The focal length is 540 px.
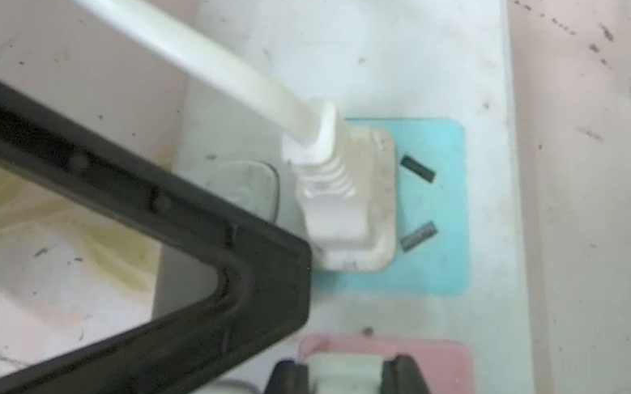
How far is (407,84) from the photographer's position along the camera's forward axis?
131 mm

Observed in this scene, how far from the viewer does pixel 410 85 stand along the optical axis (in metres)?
0.131

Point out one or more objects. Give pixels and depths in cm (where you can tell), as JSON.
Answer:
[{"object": "pink socket", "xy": [445, 383]}, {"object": "white power strip", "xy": [351, 40], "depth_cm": 13.1}]

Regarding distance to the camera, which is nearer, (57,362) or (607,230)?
(57,362)

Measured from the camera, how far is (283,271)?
111mm

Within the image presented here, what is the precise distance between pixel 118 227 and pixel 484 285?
9.9 centimetres

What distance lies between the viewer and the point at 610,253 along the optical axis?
0.448ft

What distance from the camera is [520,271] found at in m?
0.121

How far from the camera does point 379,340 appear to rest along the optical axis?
0.400 ft

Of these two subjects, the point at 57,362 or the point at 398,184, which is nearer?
the point at 57,362

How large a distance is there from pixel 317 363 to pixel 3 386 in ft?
0.149

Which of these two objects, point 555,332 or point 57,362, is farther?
point 555,332

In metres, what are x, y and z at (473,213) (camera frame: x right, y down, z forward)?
(0.036, 0.002, 0.124)

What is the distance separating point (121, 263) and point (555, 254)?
0.114 m

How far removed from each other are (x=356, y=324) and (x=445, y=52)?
6.3 centimetres

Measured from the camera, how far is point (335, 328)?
12.3cm

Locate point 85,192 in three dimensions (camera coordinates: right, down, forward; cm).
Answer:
(-3.5, -0.1, 8.7)

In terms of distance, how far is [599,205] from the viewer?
0.454 feet
